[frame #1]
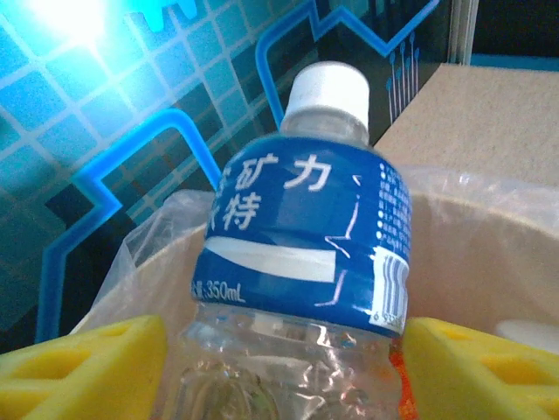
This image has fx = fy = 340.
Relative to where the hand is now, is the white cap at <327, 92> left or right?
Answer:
Right
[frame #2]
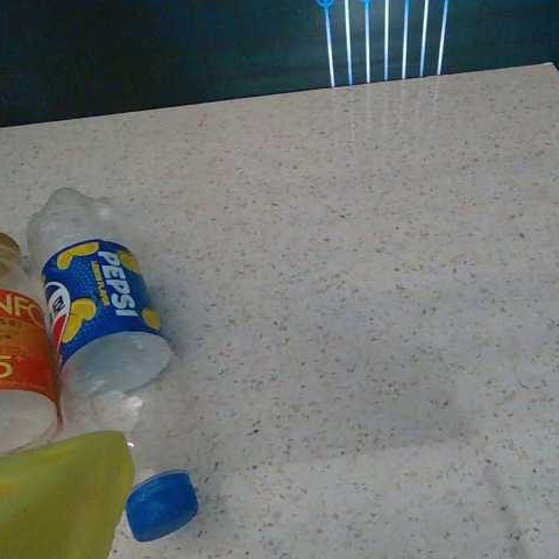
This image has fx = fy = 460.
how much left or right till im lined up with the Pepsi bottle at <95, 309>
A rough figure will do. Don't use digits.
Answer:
Left by fourteen centimetres
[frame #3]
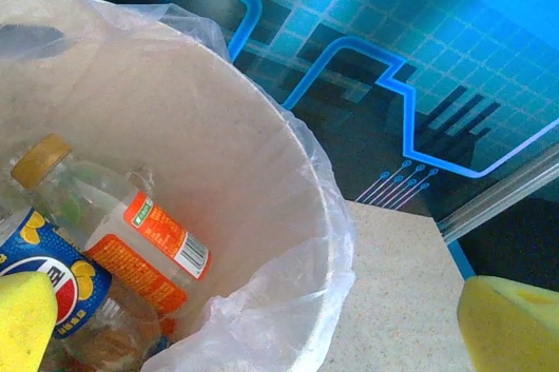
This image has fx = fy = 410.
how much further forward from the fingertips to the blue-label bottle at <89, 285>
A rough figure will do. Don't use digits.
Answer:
Fourteen centimetres
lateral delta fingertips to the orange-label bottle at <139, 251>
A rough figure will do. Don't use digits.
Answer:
Left by eight centimetres
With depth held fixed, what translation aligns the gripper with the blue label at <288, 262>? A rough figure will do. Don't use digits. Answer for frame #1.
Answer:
Right by zero centimetres, up by two centimetres
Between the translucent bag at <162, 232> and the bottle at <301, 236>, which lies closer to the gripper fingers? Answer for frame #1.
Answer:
The bottle
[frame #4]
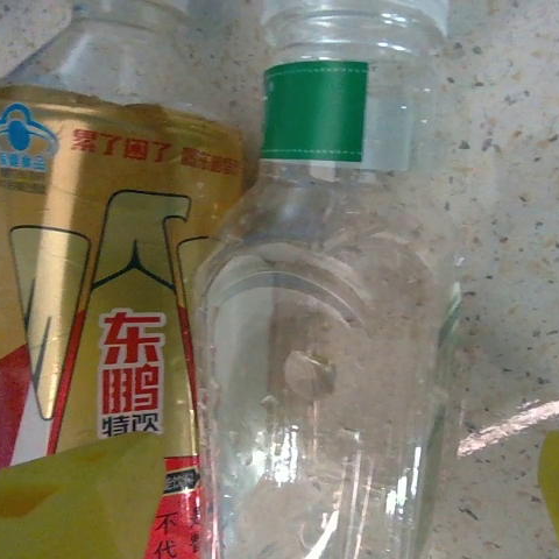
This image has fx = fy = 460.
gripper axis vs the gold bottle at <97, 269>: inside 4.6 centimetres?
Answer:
Nope
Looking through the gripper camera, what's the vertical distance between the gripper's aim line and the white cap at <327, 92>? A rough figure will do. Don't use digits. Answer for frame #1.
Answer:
Up by six centimetres
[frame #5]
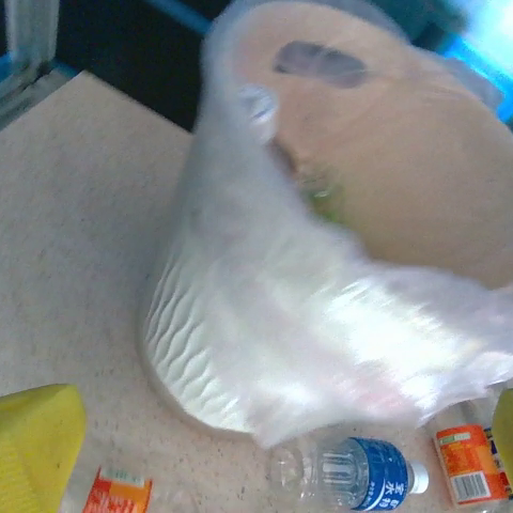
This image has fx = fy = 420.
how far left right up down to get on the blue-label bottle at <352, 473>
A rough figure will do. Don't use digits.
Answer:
Right by six centimetres, down by twenty-seven centimetres
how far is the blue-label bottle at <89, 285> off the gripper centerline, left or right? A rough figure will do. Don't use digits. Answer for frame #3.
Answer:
Left by eleven centimetres
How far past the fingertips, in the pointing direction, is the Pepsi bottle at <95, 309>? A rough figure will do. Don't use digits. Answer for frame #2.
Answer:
Fifteen centimetres
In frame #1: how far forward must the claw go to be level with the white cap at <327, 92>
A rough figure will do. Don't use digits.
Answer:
Six centimetres
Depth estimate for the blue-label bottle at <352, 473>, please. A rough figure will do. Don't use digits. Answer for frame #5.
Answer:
Thirty-seven centimetres
